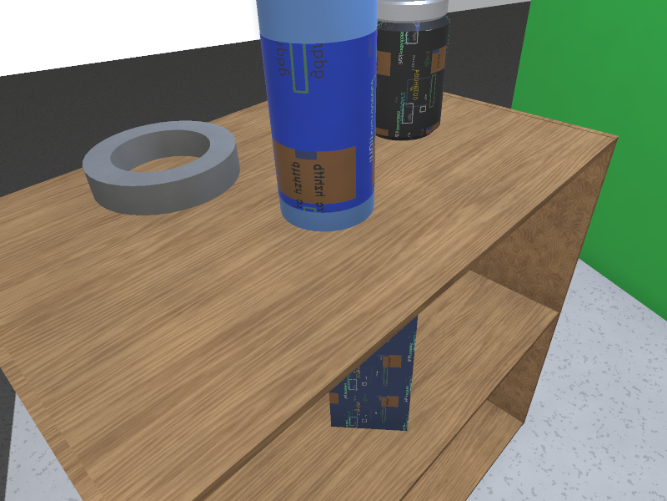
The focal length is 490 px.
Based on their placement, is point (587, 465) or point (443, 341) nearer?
point (443, 341)

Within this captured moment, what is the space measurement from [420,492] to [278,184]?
45.8 centimetres

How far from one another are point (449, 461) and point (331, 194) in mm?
470

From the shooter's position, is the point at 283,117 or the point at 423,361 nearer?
the point at 283,117

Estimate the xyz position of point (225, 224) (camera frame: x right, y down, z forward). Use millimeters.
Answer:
(-75, -18, 342)

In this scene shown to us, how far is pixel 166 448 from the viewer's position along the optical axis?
0.678 ft

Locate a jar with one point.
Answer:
(410, 67)

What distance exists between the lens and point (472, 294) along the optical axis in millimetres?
582

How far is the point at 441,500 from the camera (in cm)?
59.7

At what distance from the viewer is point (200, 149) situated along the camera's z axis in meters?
0.42

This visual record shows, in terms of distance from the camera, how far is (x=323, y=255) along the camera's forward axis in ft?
1.02

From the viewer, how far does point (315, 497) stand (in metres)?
0.40

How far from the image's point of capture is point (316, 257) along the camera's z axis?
0.31m

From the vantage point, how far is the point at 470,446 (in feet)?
2.14

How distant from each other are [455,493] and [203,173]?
494 mm

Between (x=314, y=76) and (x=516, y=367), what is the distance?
50.7 centimetres

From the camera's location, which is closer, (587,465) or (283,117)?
(283,117)

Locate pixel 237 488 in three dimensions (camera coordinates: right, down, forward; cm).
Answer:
(-7.9, 19.5, 40.4)
